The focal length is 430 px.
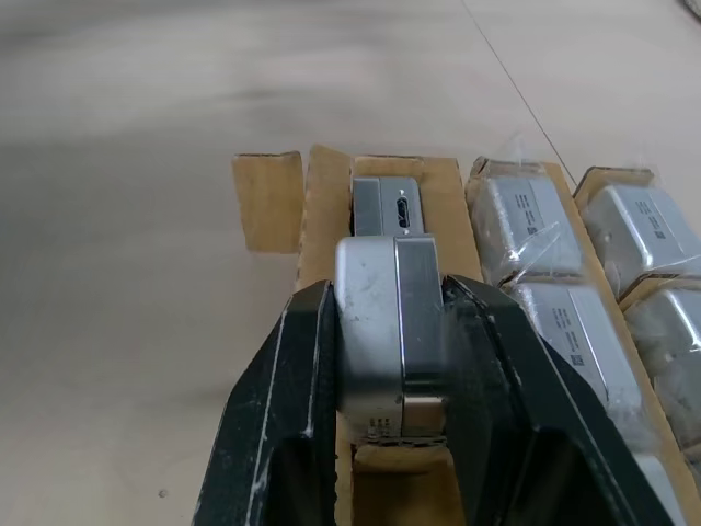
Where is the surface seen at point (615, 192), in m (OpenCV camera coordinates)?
(0.094, -0.024, 0.150)

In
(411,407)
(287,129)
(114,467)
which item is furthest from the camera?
(287,129)

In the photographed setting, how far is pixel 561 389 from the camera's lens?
6.1 cm

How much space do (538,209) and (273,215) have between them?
3.73 inches

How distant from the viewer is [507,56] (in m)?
0.293

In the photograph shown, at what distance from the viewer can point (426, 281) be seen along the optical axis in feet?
0.293

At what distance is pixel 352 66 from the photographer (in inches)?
10.70

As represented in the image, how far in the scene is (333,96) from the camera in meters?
0.251

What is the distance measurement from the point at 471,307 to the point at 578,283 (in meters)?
0.061

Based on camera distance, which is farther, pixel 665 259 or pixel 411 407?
pixel 665 259

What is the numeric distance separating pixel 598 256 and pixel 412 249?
0.092 m

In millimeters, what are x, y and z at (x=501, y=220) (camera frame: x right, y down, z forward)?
(50, -13, 139)

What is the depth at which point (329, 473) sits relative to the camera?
6.4 cm

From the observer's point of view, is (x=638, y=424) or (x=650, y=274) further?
(x=650, y=274)

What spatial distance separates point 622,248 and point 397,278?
97 millimetres

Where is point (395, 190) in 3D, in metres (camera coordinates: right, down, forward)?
(0.016, -0.023, 0.140)

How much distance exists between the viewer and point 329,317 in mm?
80

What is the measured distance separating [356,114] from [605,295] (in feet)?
0.535

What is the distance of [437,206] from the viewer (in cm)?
14.3

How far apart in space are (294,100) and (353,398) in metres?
0.204

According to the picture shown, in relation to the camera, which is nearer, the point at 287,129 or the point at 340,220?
the point at 340,220

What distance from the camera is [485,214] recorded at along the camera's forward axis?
14.5 cm

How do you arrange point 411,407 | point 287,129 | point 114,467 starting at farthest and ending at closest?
point 287,129 > point 114,467 > point 411,407
